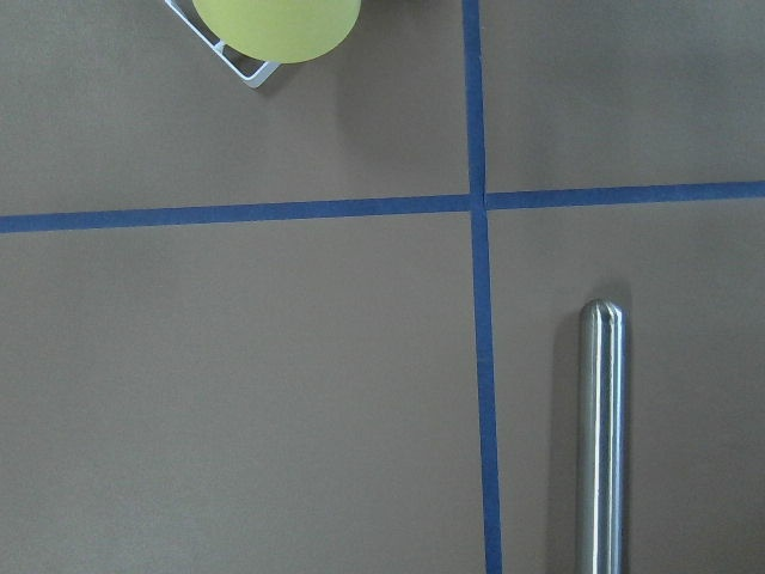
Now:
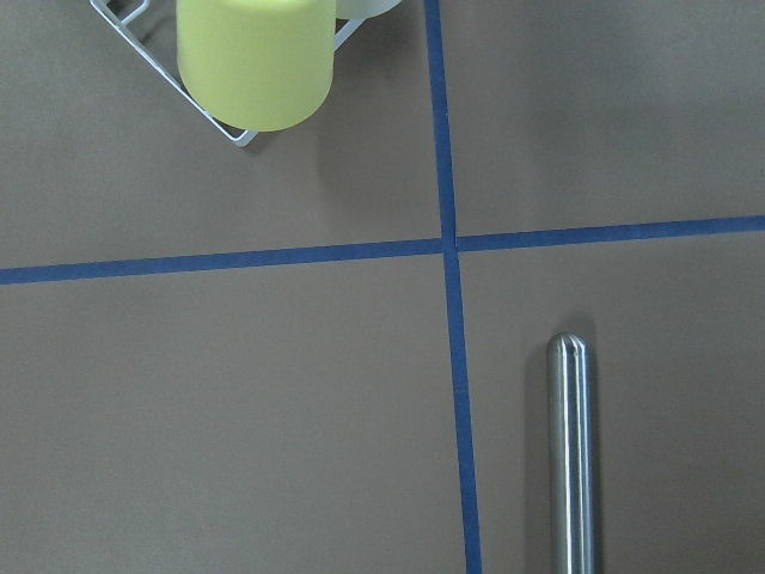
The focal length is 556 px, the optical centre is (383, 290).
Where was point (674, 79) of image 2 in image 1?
[729, 26]
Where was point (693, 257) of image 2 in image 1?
[741, 222]
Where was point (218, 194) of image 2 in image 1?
[227, 140]
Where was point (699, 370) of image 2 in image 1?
[741, 343]
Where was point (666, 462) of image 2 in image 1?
[701, 440]
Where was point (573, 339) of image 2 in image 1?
[608, 305]
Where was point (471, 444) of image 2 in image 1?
[494, 416]
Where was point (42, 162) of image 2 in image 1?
[35, 99]
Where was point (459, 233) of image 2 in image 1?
[489, 189]
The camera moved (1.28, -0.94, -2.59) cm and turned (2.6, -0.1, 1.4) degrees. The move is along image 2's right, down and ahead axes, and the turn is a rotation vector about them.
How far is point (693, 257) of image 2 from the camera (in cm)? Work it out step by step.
In image 1: (741, 222)
Lens distortion: small
Corrected for the turn = (741, 222) rotated by (-2.6, 0.1, -1.4) degrees = (739, 239)
Parallax in x = 739 - 693 = 46 px
Pixels from centre = 739 - 383 = 356 px
Depth = (focal length · move right - pixels from centre · move ahead) / parallax = (556 · 1.28 - 356 · (-2.59)) / 46 = (711.68 - (-922.04)) / 46 = 1633.72 / 46 = 35.5 cm
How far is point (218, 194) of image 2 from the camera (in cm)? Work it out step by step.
In image 1: (227, 140)
Lens distortion: small
Corrected for the turn = (227, 140) rotated by (-2.6, 0.1, -1.4) degrees = (226, 171)
Parallax in y = 171 - 194 = -23 px
Pixels from centre = 171 - 290 = -119 px
Depth = (focal length · move down - pixels from centre · move ahead) / parallax = (556 · (-0.94) - (-119) · (-2.59)) / (-23) = (-522.64 - 308.21) / (-23) = -830.85 / (-23) = 36.1 cm
